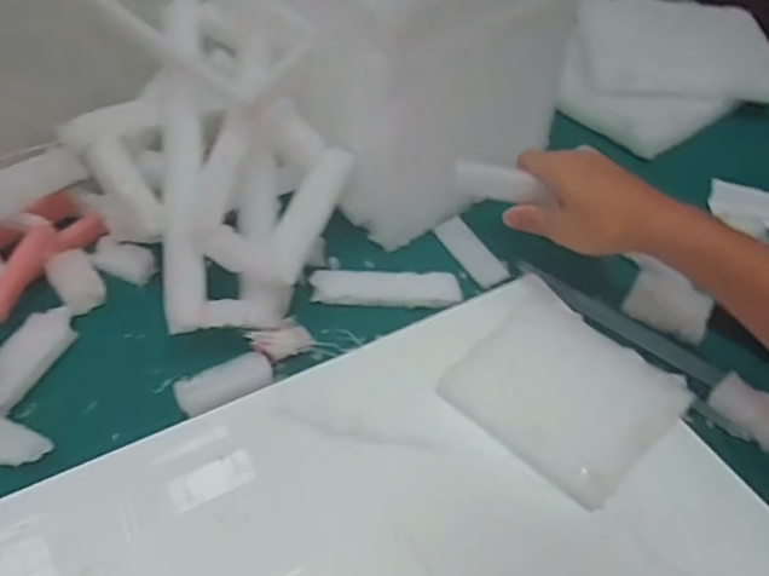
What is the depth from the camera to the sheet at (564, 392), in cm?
46.4
